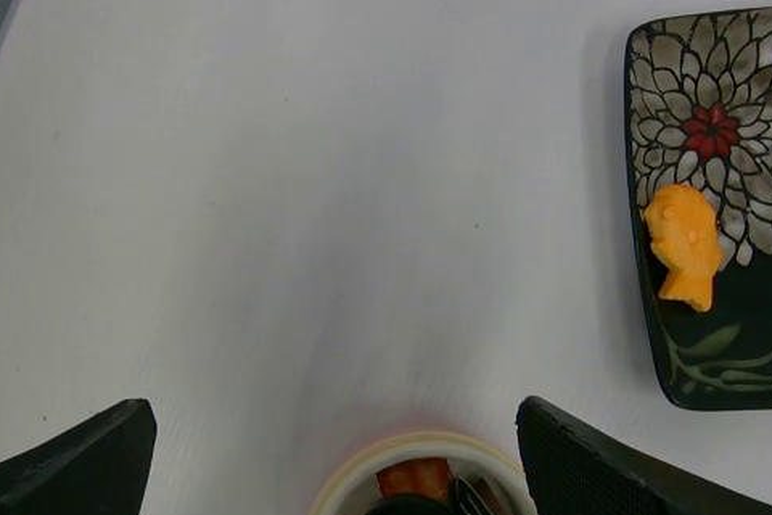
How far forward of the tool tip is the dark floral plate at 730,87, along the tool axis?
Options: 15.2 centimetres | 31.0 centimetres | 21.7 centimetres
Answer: 21.7 centimetres
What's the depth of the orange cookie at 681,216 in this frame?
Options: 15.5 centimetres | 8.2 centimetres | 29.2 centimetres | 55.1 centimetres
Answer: 29.2 centimetres
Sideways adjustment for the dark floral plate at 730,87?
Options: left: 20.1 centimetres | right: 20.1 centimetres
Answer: right: 20.1 centimetres
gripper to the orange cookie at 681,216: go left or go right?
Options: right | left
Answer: right
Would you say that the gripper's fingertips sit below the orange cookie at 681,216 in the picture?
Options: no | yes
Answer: yes
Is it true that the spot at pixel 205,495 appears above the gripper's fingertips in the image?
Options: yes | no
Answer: no
